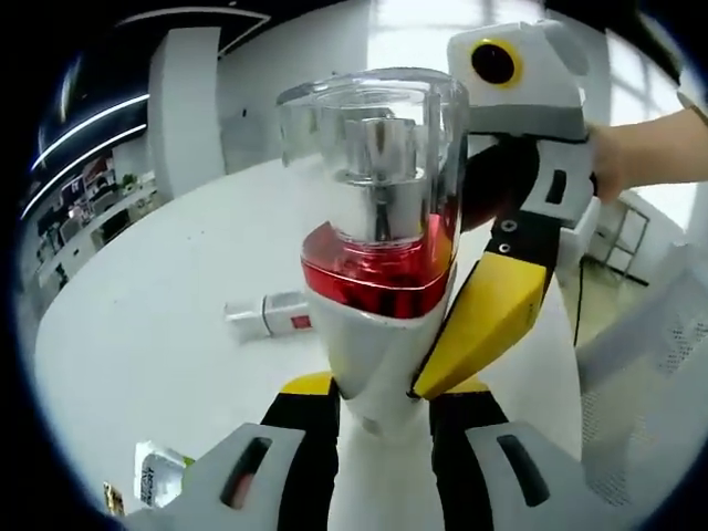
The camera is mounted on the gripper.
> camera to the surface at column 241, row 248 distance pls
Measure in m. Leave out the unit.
0.305
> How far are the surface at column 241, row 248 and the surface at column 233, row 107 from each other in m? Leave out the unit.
3.091
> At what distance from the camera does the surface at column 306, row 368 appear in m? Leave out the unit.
0.162
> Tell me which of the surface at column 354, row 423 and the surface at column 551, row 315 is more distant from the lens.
surface at column 551, row 315
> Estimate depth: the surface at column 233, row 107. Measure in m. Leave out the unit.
1.981
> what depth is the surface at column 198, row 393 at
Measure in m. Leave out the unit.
0.128
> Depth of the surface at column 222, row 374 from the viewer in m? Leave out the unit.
0.147
